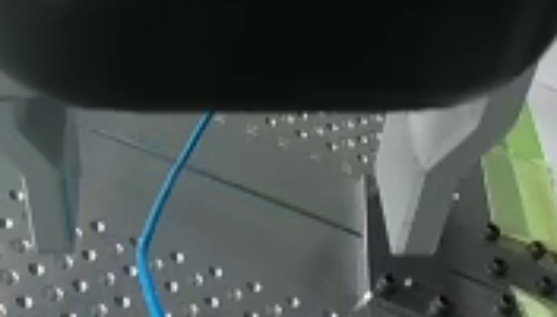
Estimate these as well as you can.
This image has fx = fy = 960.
(1) nearer the camera? point (83, 312) or point (542, 261)
Solution: Point (83, 312) is nearer the lens.
(2) Tell me the distance from the viewpoint to point (359, 179).
Solution: I'd estimate 56.2 cm.
(3) Determine whether point (473, 302) or point (118, 236) is closer to the camera.
Solution: Point (118, 236), I think.
(4) Is point (226, 194) nearer than 20 cm to the camera or not?
Solution: No
(5) Can you estimate how far point (542, 261) is from point (83, 312)?
Solution: I get 29.6 cm.
(6) From where this photo was taken, how far away is point (131, 172)?
Solution: 47.6 cm.
(7) how far apart point (131, 172) and point (359, 179)
Solution: Around 14.7 cm.
